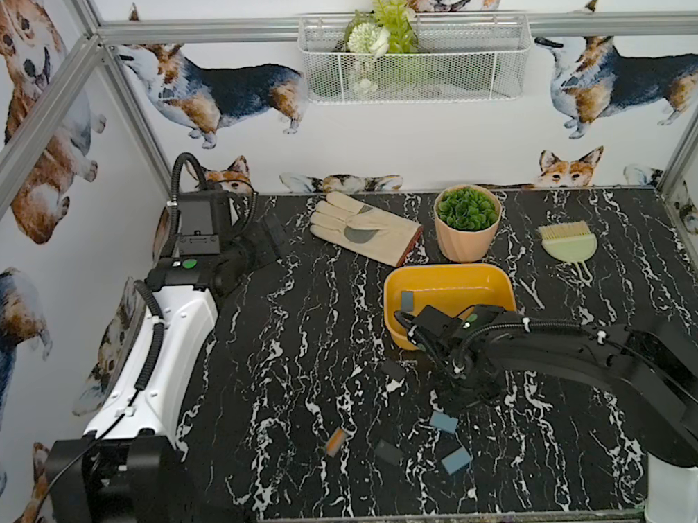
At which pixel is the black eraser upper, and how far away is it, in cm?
(390, 366), 96.0 cm
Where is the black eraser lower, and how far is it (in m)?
(385, 450), 0.856 m
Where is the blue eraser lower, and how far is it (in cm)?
(459, 458), 84.9 cm
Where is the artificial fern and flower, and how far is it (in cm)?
(382, 35), 82.9 cm
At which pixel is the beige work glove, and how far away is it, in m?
(341, 219), 1.174 m
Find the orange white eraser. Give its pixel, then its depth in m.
(336, 440), 0.865 m
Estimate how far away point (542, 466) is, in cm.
84.6
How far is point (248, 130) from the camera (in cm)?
113.7
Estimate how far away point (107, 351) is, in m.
0.987
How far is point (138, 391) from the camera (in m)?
0.460
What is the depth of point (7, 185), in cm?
69.0
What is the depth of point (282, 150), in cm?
117.9
